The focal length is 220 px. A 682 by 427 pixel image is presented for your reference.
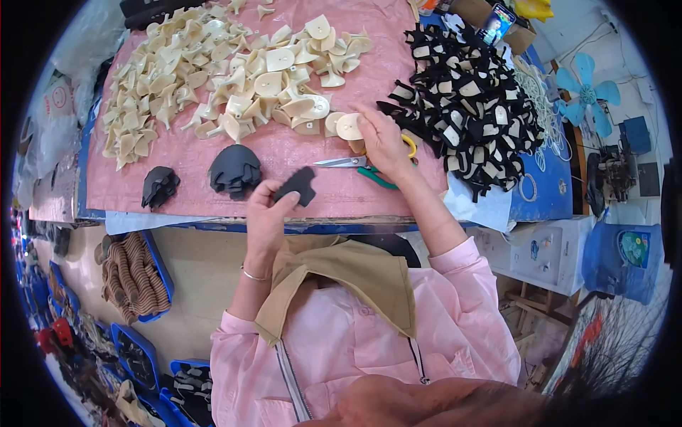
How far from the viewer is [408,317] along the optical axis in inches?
9.00

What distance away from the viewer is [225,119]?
1.037ft

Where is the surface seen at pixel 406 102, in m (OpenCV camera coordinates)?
(0.128, -0.230, 0.399)

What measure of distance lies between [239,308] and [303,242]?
0.200 metres

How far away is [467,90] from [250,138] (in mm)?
439

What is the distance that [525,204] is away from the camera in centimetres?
45.2

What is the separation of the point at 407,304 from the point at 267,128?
0.380 meters

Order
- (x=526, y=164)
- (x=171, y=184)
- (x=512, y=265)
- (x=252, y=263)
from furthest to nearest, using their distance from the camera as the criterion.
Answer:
(x=512, y=265) > (x=526, y=164) > (x=171, y=184) > (x=252, y=263)

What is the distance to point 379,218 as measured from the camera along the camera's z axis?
1.340 feet

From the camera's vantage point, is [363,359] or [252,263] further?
[252,263]

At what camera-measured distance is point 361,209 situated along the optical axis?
0.400 m

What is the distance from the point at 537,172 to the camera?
0.455 meters

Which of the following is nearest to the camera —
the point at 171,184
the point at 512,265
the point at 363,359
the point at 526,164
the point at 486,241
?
the point at 363,359

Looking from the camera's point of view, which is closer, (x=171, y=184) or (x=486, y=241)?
(x=171, y=184)

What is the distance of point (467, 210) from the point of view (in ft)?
1.392

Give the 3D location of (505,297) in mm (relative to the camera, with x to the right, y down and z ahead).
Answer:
(1164, 613, 1176)

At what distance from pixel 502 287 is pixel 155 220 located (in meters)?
2.099

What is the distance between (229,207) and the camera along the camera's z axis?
1.217 feet

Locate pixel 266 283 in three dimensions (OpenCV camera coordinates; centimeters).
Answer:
(-12.5, 11.2, 32.0)

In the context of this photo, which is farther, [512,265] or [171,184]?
[512,265]

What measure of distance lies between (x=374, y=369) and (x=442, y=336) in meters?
0.087

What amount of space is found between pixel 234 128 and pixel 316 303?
30.1cm

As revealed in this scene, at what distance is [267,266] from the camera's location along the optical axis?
317 mm
